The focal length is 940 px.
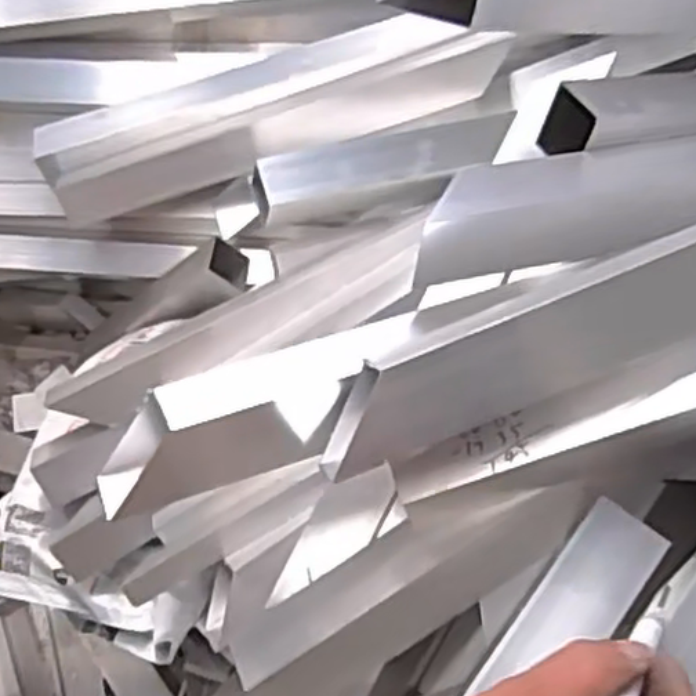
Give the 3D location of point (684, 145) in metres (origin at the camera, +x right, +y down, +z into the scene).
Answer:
(0.233, -0.139, 0.686)

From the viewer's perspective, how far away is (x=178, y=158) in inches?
40.22

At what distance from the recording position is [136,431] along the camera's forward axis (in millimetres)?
584

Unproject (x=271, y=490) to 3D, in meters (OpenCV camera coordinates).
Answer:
(-0.066, 0.124, 0.802)

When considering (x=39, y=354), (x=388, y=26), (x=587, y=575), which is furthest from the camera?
(x=39, y=354)

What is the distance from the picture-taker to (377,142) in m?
0.953

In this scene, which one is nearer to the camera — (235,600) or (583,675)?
(583,675)

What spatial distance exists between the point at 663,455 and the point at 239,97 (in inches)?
25.23

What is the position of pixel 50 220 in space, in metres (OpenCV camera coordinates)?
(-0.354, -0.151, 1.110)

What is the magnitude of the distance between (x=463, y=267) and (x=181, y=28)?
663mm

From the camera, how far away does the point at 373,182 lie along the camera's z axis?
0.941m

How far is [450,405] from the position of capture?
1.714ft

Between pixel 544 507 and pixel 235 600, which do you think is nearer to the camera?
pixel 544 507

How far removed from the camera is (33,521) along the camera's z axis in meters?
0.940

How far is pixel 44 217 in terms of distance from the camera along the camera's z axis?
1.109 m

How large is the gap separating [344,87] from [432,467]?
560mm

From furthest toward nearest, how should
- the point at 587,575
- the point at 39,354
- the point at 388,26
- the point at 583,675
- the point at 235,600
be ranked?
the point at 39,354 > the point at 388,26 > the point at 235,600 > the point at 587,575 > the point at 583,675

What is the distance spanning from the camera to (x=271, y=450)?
0.562 metres

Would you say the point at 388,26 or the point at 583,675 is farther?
the point at 388,26

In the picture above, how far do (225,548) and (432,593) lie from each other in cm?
23.9

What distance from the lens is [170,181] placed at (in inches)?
40.47

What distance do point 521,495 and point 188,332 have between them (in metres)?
0.448

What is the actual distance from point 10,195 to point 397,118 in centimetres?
46.2
